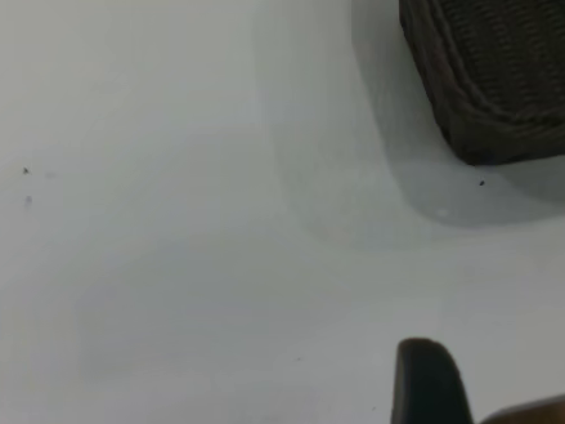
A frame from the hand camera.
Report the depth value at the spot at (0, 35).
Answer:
57.9cm
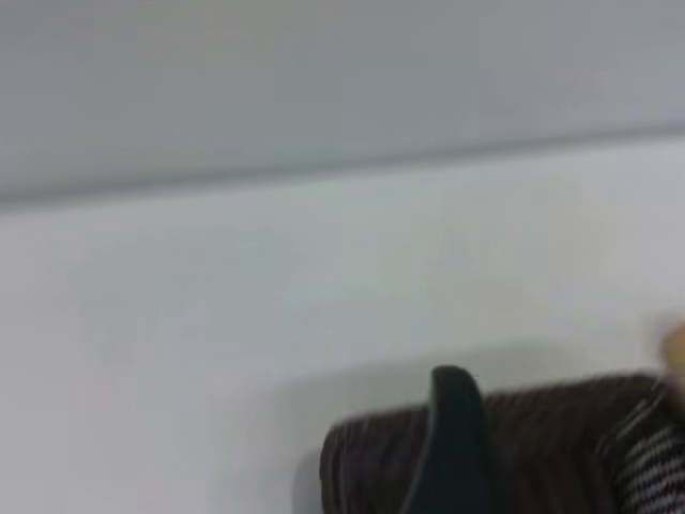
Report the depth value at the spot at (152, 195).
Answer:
66.6cm
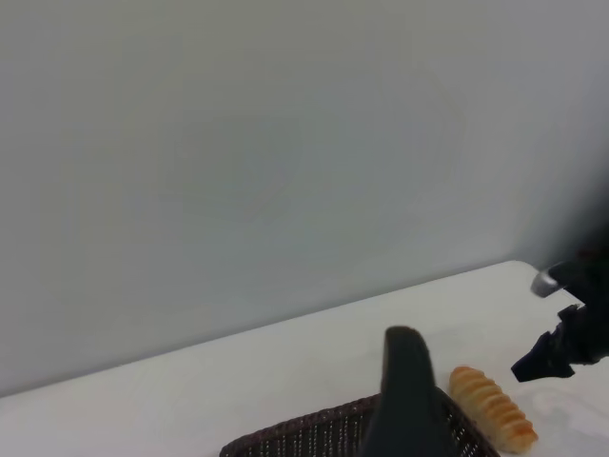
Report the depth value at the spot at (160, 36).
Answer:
63.9cm
